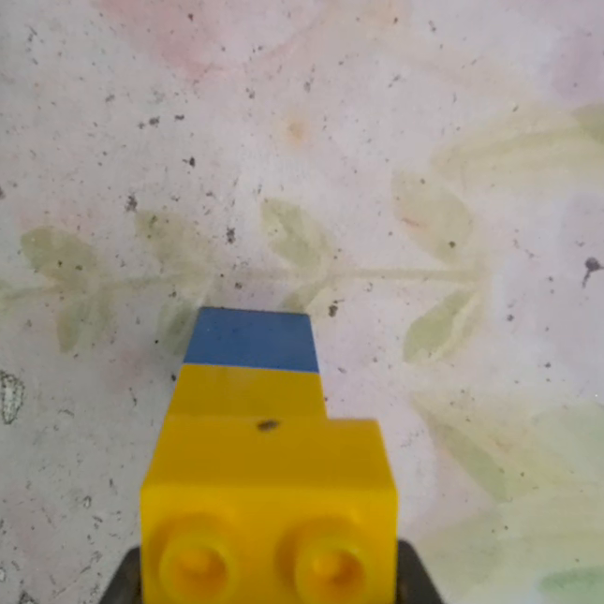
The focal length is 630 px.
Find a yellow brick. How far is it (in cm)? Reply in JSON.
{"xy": [271, 501], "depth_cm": 7.6}
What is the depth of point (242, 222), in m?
0.177
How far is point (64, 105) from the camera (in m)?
0.172
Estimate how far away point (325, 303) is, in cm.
18.1
